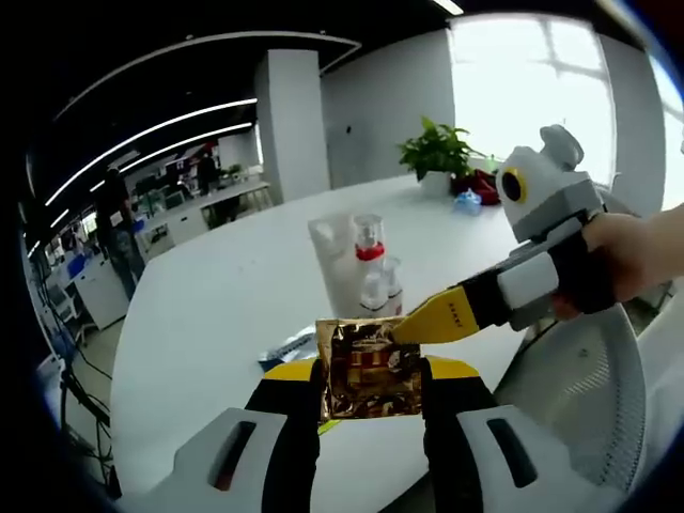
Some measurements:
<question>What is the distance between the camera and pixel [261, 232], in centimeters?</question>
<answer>It's roughly 79.4 centimeters from the lens.</answer>
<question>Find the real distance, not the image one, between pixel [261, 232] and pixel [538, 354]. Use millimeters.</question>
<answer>Roughly 889 millimeters in a straight line.</answer>
